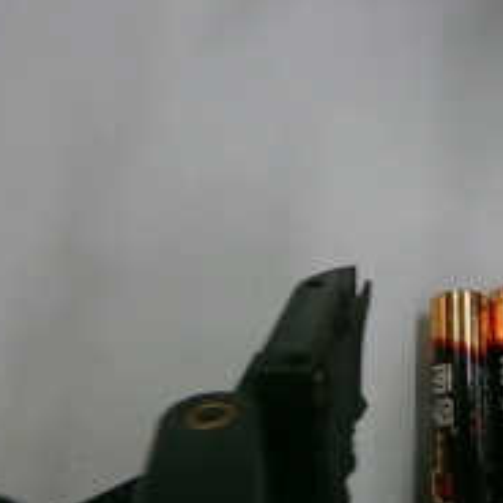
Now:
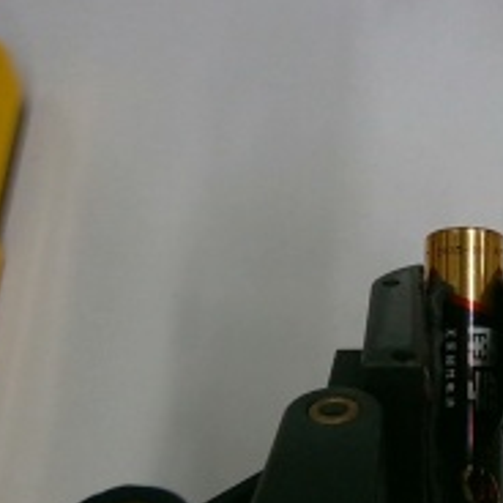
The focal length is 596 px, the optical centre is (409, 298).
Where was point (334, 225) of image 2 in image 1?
[87, 331]
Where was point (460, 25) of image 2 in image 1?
[305, 66]
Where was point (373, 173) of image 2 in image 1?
[157, 256]
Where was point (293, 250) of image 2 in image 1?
[14, 367]
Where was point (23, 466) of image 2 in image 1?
out of view
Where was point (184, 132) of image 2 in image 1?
out of view
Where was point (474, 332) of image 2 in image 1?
moved
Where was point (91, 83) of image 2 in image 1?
out of view
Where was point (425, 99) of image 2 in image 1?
[246, 158]
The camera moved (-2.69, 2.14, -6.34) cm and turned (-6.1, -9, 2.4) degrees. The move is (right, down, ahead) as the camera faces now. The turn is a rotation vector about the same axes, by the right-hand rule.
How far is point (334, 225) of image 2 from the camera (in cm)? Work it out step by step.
Same point in image 1: (87, 331)
Lens distortion: small
Corrected for the turn = (87, 331) rotated by (6.1, 9, -2.4) degrees = (200, 278)
Shift in x = 200 − 334 = -134 px
Pixels from centre = 200 − 409 = -209 px
Depth = (focal length × move right − pixels from centre × move ahead) / shift = (596 × (-2.69) − (-209) × (-6.34)) / (-134) = (-1603.24 − 1325.06) / (-134) = -2928.3 / (-134) = 21.9 cm
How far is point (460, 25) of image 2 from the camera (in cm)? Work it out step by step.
Same point in image 1: (305, 66)
Lens distortion: small
Corrected for the turn = (305, 66) rotated by (6.1, 9, -2.4) degrees = (386, -3)
Shift in x = 386 − 460 = -74 px
Pixels from centre = 386 − 409 = -23 px
Depth = (focal length × move right − pixels from centre × move ahead) / shift = (596 × (-2.69) − (-23) × (-6.34)) / (-74) = (-1603.24 − 145.82) / (-74) = -1749.06 / (-74) = 23.6 cm
